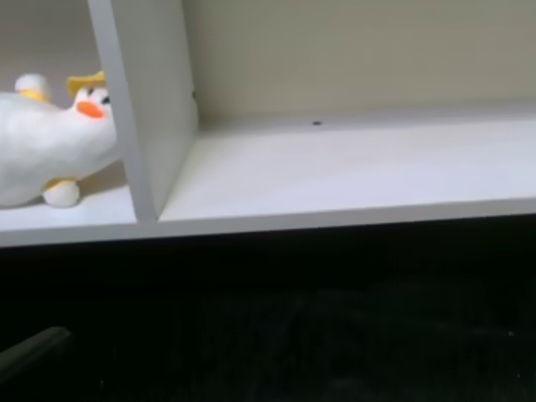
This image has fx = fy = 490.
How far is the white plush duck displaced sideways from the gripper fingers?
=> 19.0 cm left
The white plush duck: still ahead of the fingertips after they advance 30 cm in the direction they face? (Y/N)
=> N
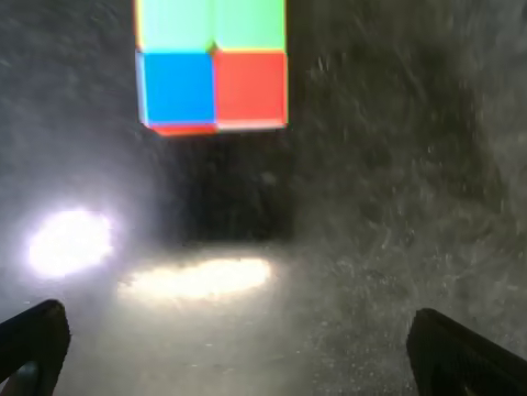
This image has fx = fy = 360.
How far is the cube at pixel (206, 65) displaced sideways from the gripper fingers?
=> 1.2 cm left
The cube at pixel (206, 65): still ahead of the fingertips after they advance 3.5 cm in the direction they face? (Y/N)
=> Y
